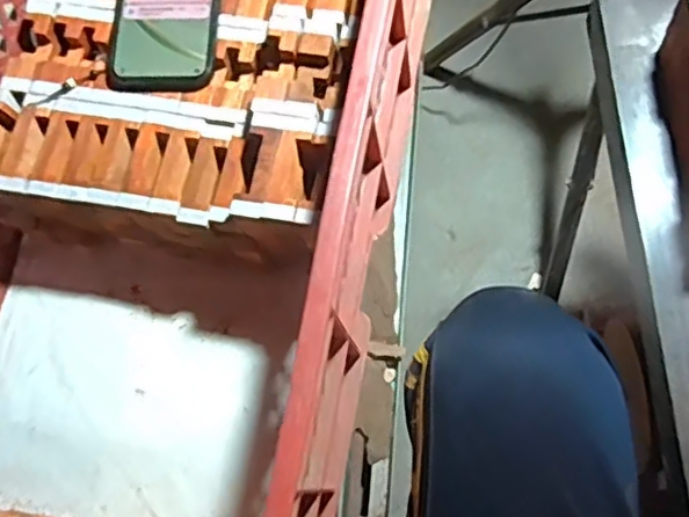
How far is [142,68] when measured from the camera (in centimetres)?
56.8

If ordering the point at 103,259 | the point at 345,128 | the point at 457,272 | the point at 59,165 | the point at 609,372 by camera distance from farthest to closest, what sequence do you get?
the point at 457,272 → the point at 103,259 → the point at 59,165 → the point at 609,372 → the point at 345,128

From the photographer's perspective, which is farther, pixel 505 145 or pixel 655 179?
pixel 505 145

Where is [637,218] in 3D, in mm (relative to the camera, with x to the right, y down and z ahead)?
(251, -35, 589)

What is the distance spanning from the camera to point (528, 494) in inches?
17.67

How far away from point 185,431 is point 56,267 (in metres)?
0.188

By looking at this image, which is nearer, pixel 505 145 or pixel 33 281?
pixel 33 281

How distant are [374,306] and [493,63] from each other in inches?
24.62

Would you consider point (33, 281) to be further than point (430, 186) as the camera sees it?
No

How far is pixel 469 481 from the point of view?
463 millimetres

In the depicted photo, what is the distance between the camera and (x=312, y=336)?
417 mm

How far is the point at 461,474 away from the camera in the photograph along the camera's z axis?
465mm

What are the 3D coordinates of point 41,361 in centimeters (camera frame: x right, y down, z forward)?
(-24.0, 8.4, 60.7)

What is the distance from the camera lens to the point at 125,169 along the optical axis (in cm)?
55.9

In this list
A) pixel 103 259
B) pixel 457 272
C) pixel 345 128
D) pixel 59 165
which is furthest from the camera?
pixel 457 272

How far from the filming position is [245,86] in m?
0.571

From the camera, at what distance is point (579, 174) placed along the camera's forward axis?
1.125 meters

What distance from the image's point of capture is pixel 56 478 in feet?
1.900

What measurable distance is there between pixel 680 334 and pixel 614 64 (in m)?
0.252

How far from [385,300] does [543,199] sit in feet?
1.390

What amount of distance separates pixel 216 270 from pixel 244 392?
0.338 feet

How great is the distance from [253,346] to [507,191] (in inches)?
38.81

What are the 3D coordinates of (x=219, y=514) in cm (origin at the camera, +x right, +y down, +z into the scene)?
(-9.5, 19.7, 55.5)
